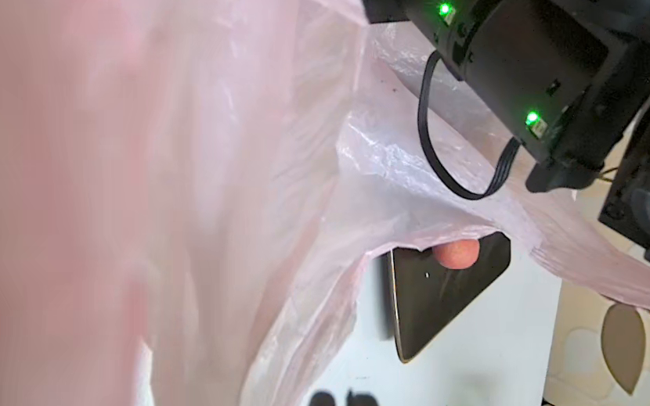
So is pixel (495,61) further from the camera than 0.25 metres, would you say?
no
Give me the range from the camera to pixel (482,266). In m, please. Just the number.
0.504
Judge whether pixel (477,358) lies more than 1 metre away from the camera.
no
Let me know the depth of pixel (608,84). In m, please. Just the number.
0.152
